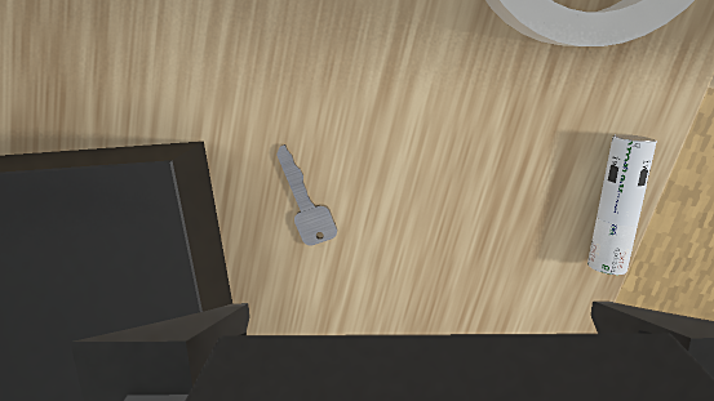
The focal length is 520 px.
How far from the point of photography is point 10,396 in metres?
0.249

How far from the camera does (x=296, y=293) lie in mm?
274

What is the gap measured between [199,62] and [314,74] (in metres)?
0.052

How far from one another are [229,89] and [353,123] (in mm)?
59

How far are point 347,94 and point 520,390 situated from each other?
19.0 cm

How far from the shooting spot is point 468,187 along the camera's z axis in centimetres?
25.3

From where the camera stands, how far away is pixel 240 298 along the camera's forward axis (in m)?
0.276

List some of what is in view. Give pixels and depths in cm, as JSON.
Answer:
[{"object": "box", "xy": [78, 267], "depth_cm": 22.8}, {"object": "key", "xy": [309, 212], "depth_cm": 25.7}, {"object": "battery", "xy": [621, 203], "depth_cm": 23.5}]

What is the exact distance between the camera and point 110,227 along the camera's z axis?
0.222 metres

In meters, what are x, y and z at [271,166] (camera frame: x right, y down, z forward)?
(-0.041, -0.016, 0.254)

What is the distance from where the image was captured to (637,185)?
0.758ft

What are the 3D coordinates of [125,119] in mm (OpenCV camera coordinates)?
(-108, -38, 250)

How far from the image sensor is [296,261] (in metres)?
0.269

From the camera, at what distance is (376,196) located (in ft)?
0.842
